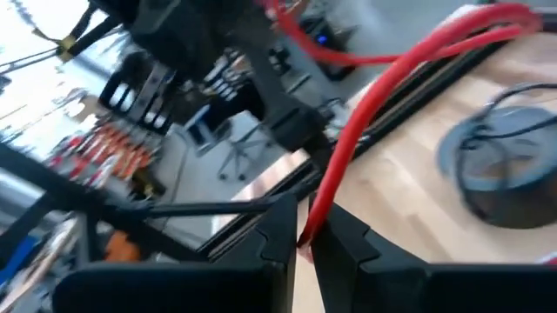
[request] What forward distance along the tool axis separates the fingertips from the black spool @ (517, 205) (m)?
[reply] 0.127
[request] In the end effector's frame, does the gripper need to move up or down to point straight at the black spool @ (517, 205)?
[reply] down
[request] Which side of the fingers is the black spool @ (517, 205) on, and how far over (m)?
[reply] right 0.208
